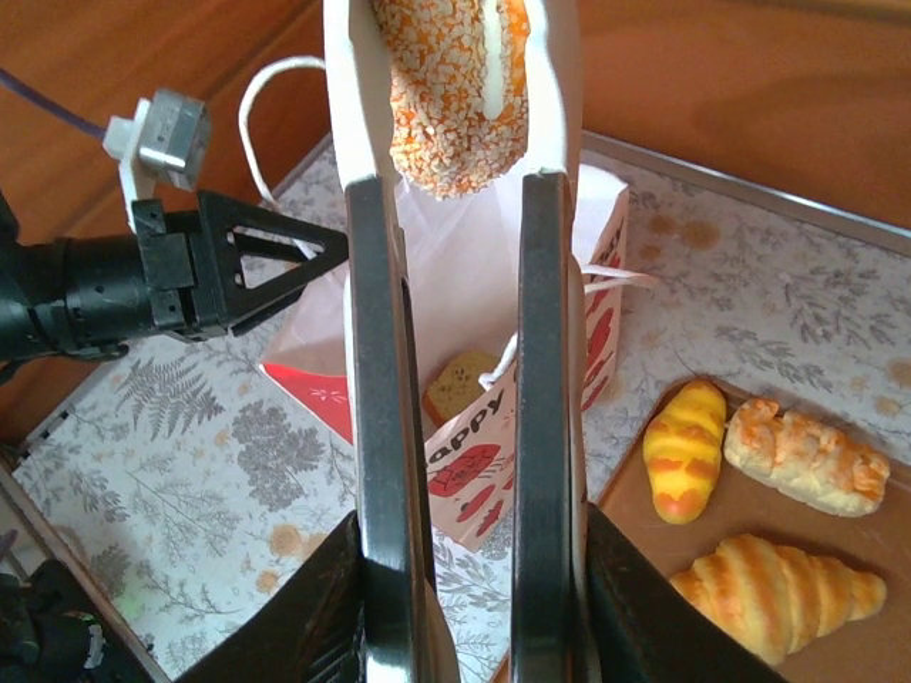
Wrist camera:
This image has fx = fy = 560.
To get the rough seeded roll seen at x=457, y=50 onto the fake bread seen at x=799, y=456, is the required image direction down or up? Down.
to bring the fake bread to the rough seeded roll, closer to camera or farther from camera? Closer.
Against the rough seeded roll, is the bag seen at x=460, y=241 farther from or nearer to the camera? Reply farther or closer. Farther.
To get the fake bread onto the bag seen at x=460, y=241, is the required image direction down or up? Up.
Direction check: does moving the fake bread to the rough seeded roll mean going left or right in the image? Left.
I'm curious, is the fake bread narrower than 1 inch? No.
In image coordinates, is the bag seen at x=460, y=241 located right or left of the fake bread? Left.
